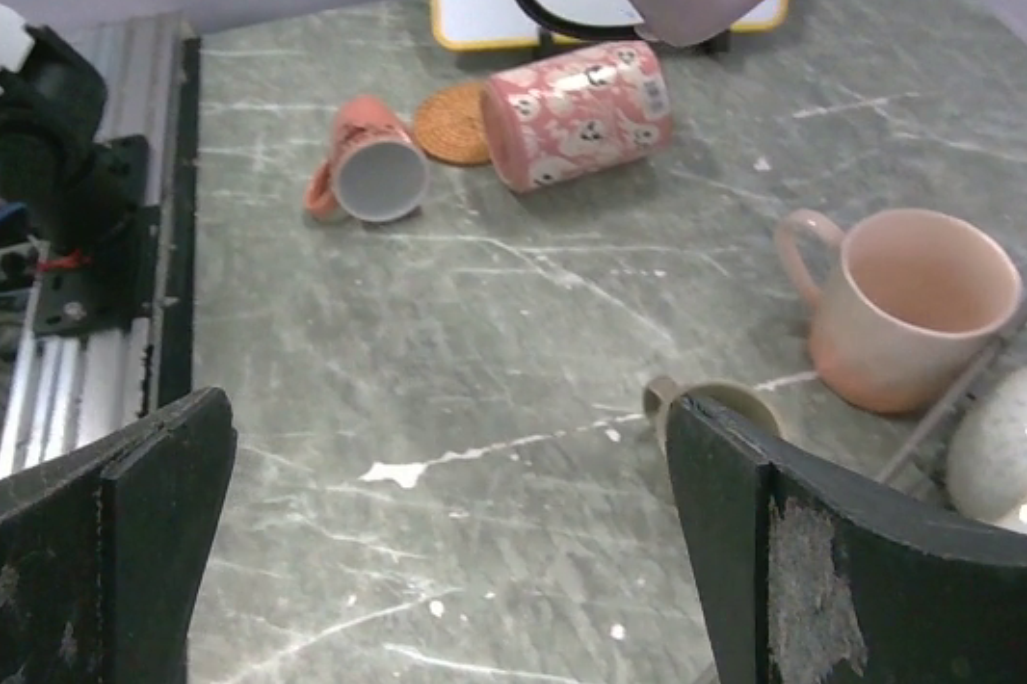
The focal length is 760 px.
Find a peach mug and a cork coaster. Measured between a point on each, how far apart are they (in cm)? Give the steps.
Peach mug: at (916, 293), depth ≈ 43.6 cm
Cork coaster: at (449, 133), depth ≈ 61.5 cm
Gap in the image plane ≈ 30.8 cm
Depth gap = 61.5 − 43.6 = 17.9 cm
Distance = √(gap in the image plane² + depth gap²) = √(30.8² + 17.9²) = 35.6 cm
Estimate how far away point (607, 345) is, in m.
0.490
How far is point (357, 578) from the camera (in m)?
0.413
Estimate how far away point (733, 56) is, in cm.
65.3
